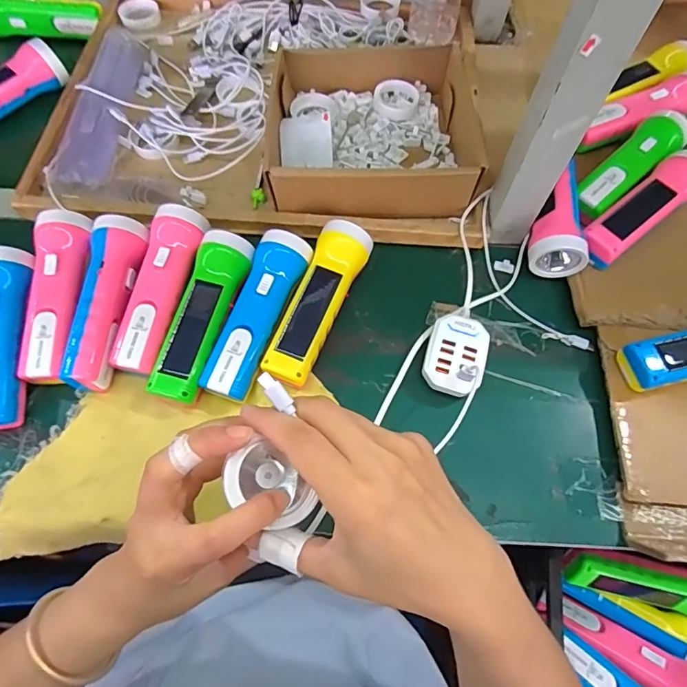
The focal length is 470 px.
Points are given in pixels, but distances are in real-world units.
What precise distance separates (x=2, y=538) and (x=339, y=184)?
429mm

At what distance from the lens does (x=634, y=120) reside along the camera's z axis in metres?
0.535

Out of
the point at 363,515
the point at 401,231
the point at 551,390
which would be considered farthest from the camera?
the point at 401,231

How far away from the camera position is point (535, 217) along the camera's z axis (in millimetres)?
469

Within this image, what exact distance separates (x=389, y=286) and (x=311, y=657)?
1.127 ft

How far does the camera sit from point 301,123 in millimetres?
520

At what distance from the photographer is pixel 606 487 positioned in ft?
1.327

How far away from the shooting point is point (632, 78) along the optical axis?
0.579 meters

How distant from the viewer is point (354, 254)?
45.3cm

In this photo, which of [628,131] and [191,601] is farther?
[628,131]

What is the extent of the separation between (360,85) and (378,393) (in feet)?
1.255

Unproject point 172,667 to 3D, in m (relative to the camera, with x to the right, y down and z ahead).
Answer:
(-0.139, 0.263, 0.380)

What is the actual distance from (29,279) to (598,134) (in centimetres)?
62.2

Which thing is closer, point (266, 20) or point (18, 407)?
point (18, 407)

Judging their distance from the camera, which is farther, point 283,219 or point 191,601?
point 283,219

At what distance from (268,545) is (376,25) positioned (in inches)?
25.33

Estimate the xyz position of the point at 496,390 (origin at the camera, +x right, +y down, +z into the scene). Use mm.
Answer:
(144, 44, 440)

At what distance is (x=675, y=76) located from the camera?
0.560 meters

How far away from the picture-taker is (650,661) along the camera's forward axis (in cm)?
44.8

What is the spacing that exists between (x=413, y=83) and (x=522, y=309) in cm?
30.7

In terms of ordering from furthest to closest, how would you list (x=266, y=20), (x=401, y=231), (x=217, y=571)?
(x=266, y=20), (x=401, y=231), (x=217, y=571)

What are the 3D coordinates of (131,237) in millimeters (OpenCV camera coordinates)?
(-202, -101, 448)

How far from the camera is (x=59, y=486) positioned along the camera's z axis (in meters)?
0.393
